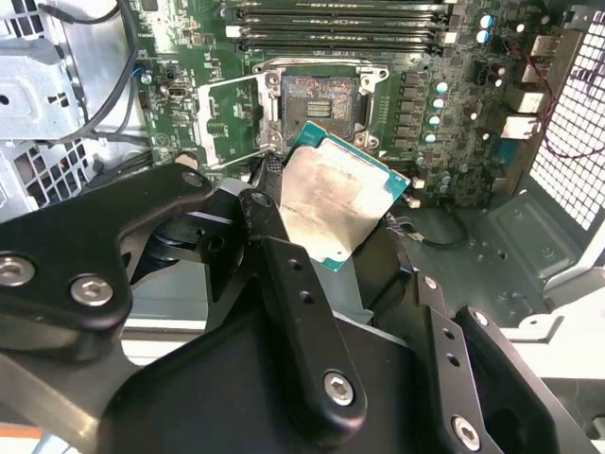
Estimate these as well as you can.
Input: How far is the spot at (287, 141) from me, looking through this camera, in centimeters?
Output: 31.2 centimeters
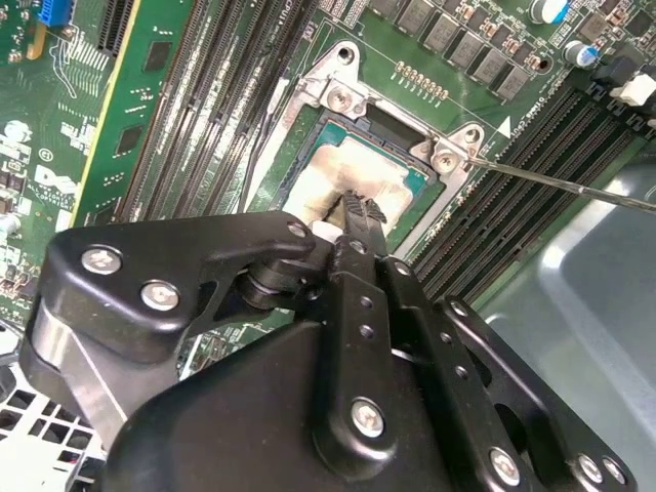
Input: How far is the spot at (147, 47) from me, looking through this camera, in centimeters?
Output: 11.4 centimeters
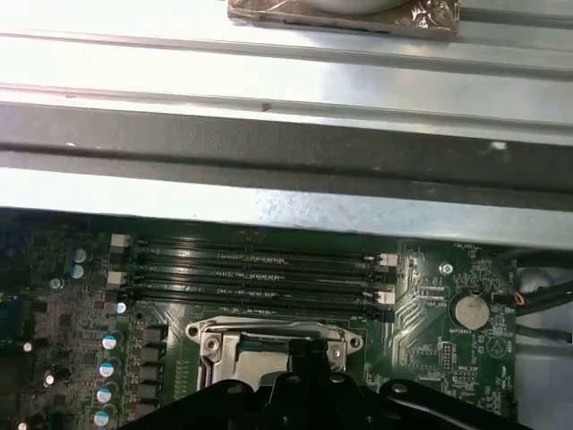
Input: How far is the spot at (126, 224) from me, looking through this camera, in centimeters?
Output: 20.5 centimeters
